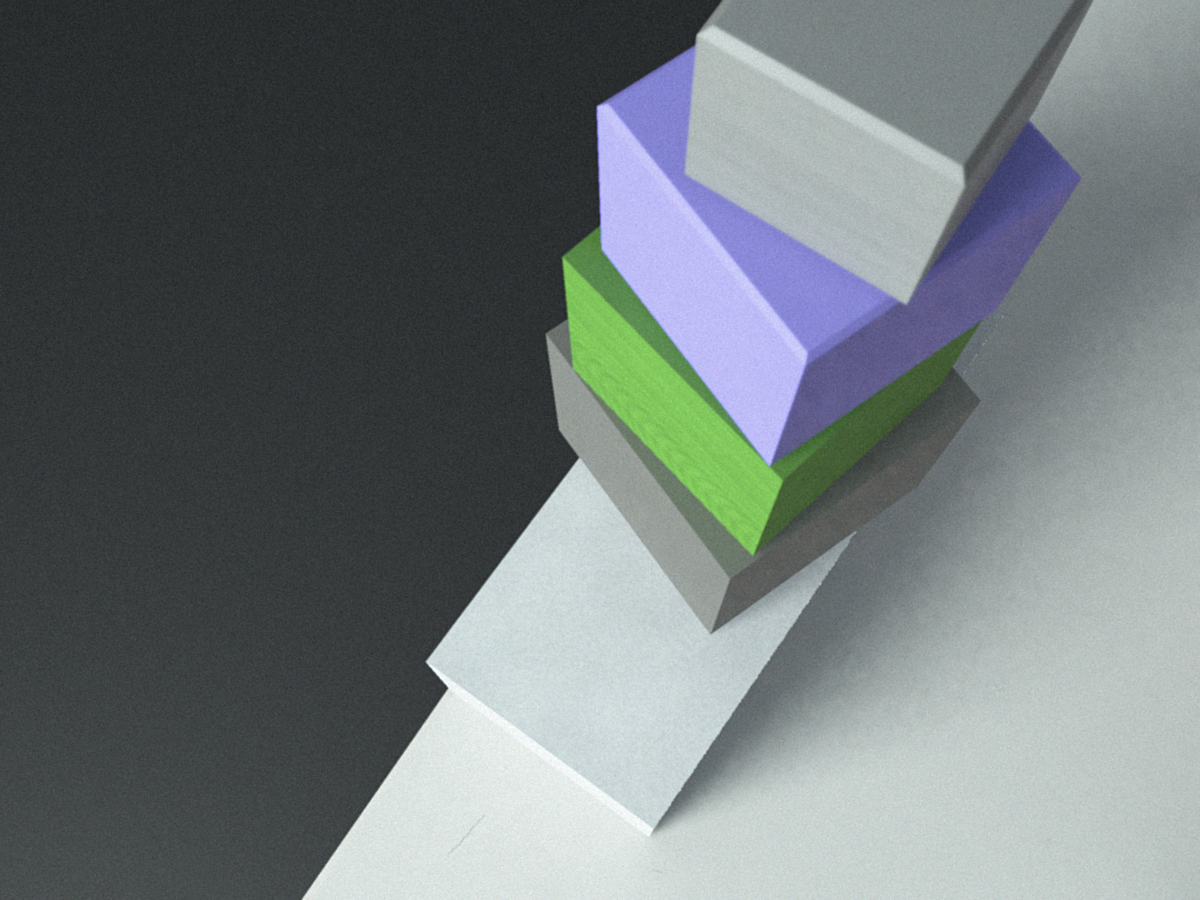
Where along the depth axis is the surface at column 873, row 487, counting from the camera?
In this image, the depth of the surface at column 873, row 487 is roughly 23 centimeters.

What's the 3D distance the surface at column 238, row 278 to the surface at column 1151, row 702?
The surface at column 238, row 278 and the surface at column 1151, row 702 are 88 centimeters apart.

Depth to the surface at column 1151, row 702, please.
The surface at column 1151, row 702 lies at roughly 30 centimeters from the camera.

Need depth of the surface at column 371, row 287 from the camera.
As far as I can tell, the surface at column 371, row 287 is 106 centimeters from the camera.

Guess how far the surface at column 576, row 591 is from the lens.
The estimated depth of the surface at column 576, row 591 from the camera is 26 centimeters.

Is the distance from the camera to the surface at column 180, row 74 smaller than the distance from the camera to the surface at column 743, row 482? (yes/no)
No.

